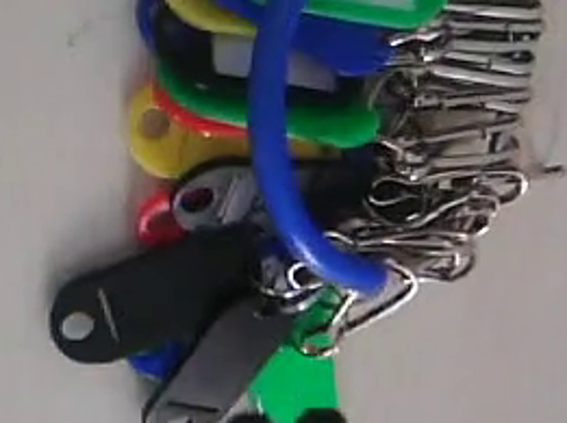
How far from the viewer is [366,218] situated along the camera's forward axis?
0.238 metres

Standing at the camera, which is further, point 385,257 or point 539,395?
point 539,395

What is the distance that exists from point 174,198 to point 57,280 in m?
0.033

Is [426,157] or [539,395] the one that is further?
[539,395]

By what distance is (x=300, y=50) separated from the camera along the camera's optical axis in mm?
209

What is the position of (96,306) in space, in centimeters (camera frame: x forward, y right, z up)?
(22.8, -4.0, -2.0)

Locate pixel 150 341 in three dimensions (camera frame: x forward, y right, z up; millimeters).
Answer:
(234, -29, -28)

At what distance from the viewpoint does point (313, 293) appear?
0.235 m

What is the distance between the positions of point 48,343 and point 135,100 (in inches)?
2.25

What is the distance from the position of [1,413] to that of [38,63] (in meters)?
0.079

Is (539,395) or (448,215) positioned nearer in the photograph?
(448,215)

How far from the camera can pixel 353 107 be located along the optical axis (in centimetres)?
21.9

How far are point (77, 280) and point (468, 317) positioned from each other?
111mm

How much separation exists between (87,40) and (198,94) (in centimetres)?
2.5

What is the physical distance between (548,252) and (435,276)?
55mm

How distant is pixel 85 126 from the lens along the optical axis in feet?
0.718

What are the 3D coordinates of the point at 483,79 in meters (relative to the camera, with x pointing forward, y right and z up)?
(0.241, 0.045, 0.030)

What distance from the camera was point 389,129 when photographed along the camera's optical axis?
22.9cm

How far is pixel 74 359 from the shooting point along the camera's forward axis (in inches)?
9.12

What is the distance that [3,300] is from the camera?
22.5 centimetres

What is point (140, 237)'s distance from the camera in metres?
0.231
